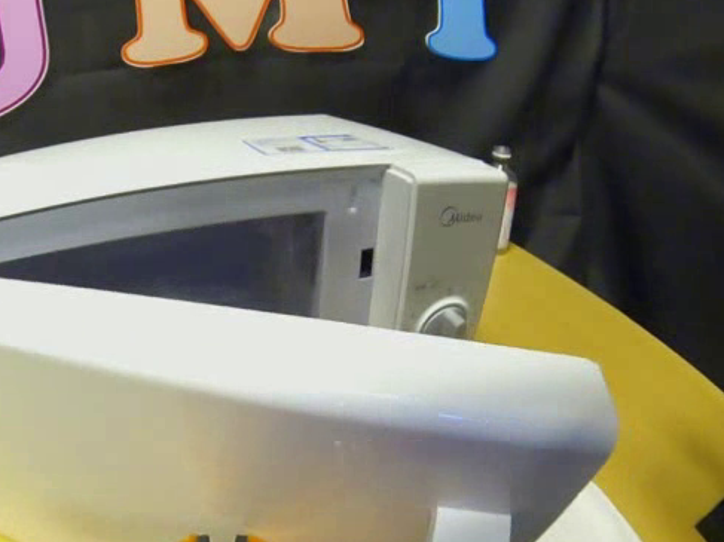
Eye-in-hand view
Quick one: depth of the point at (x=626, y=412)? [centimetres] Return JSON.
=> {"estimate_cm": 43.6}
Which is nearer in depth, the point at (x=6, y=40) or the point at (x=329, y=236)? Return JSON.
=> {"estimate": "point at (x=329, y=236)"}
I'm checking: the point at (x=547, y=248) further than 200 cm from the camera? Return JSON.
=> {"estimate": false}
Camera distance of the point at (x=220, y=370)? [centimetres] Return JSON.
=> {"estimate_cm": 10.0}
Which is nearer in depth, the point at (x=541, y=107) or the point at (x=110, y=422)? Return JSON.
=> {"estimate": "point at (x=110, y=422)"}
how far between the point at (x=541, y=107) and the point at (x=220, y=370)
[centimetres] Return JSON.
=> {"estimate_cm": 96.2}
